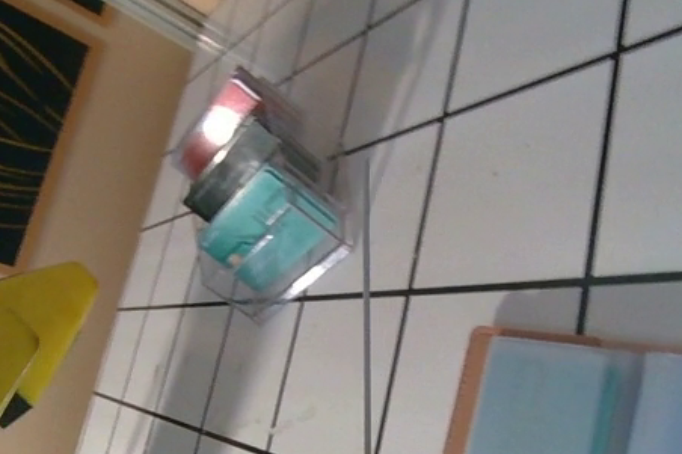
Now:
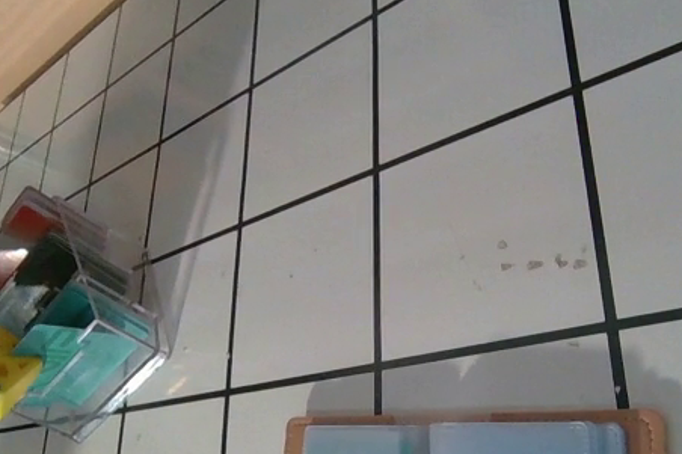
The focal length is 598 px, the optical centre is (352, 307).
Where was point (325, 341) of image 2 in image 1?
[526, 248]
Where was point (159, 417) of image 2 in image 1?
[335, 309]
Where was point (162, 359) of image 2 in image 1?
[345, 252]
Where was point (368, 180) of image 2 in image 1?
[607, 64]
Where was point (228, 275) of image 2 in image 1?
[424, 170]
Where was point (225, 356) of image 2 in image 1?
[411, 255]
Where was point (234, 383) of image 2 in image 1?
[417, 284]
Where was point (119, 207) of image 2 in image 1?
[319, 97]
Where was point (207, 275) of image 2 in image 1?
[401, 169]
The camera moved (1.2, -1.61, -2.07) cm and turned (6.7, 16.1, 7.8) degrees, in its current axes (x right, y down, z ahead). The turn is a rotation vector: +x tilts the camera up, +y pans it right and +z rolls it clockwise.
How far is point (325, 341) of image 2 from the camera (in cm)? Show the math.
Same point in image 1: (526, 248)
Lens distortion: small
Corrected for the turn = (526, 248) rotated by (-6.7, -16.1, -7.8) degrees = (349, 308)
Disparity in y = 308 − 341 = -33 px
Pixels from centre = 308 − 307 = 1 px
Depth = (focal length × move down − pixels from centre × move ahead) ÷ disparity = (598 × (-1.61) − 1 × (-2.07)) ÷ (-33) = (-962.78 − (-2.07)) ÷ (-33) = -960.71 ÷ (-33) = 29.1 cm
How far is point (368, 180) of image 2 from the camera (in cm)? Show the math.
Same point in image 1: (607, 64)
Lens distortion: small
Corrected for the turn = (607, 64) rotated by (-6.7, -16.1, -7.8) degrees = (393, 137)
Disparity in y = 137 − 180 = -43 px
Pixels from centre = 137 − 307 = -170 px
Depth = (focal length × move down − pixels from centre × move ahead) ÷ disparity = (598 × (-1.61) − (-170) × (-2.07)) ÷ (-43) = (-962.78 − 351.9) ÷ (-43) = -1314.68 ÷ (-43) = 30.6 cm
